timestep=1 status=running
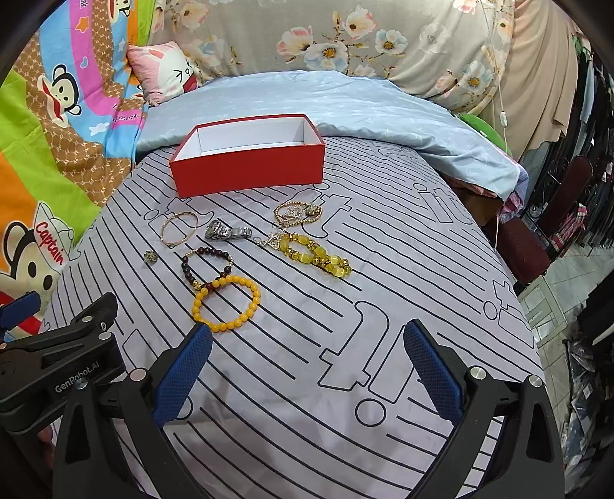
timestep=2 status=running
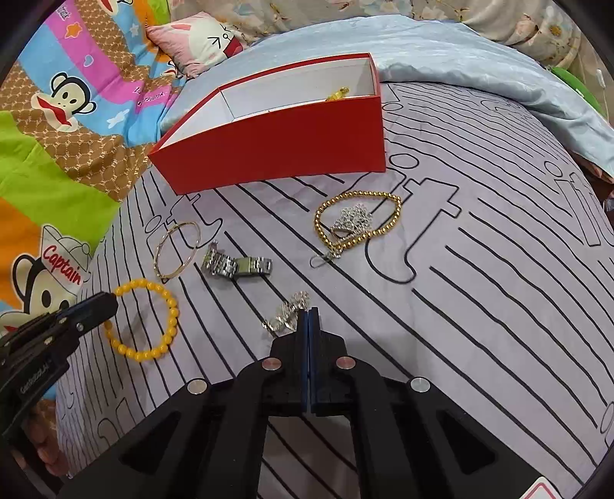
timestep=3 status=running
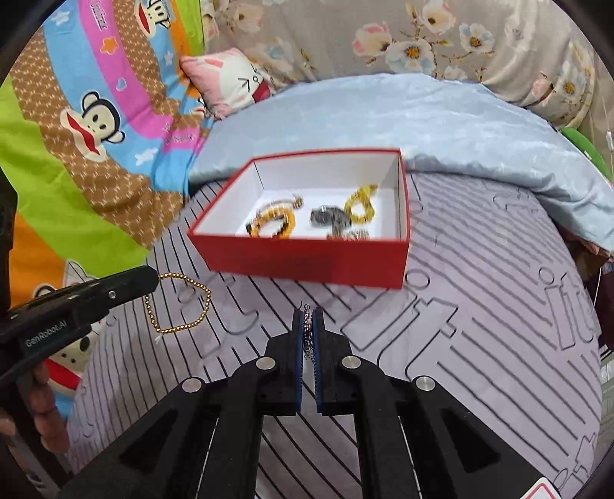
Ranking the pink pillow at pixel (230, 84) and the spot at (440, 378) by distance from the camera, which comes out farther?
the pink pillow at pixel (230, 84)
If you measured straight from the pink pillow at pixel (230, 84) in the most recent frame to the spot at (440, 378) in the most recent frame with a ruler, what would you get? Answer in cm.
105.1 cm
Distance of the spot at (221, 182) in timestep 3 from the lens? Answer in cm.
45.3 cm
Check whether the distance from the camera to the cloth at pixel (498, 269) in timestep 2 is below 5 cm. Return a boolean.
false
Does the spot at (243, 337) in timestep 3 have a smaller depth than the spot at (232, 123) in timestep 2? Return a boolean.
false
